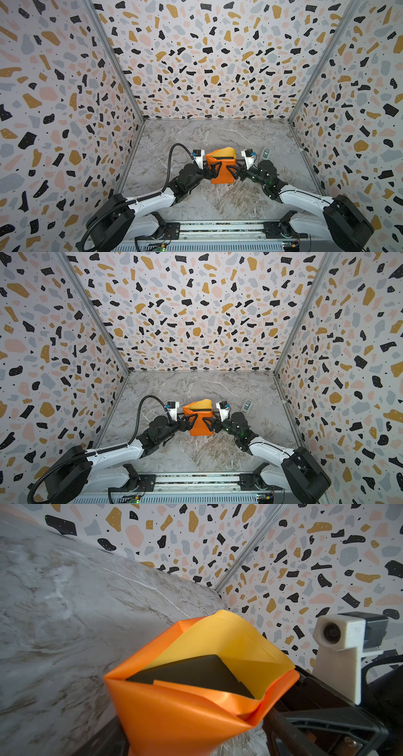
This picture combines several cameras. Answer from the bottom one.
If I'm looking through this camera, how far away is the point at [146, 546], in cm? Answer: 49.8 centimeters.
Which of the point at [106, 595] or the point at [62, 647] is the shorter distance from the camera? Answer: The point at [62, 647].
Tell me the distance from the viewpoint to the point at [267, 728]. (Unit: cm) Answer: 8.8 centimeters.
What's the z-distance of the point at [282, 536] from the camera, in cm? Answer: 63.2 centimeters.
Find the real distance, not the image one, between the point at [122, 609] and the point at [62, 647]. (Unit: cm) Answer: 13.4 centimeters.
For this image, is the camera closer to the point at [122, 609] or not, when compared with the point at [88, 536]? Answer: Yes.
